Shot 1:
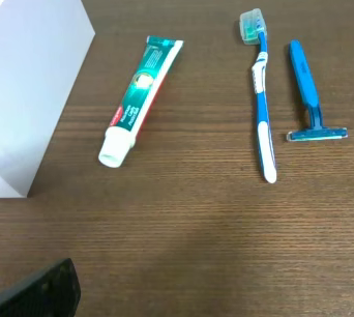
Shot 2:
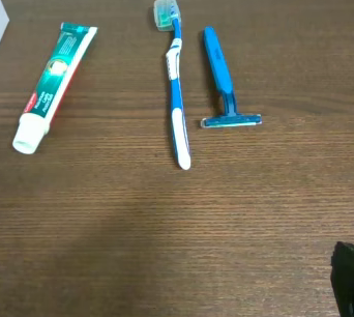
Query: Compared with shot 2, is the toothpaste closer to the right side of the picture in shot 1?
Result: Yes.
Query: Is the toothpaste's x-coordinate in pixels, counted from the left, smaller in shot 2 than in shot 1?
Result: Yes.
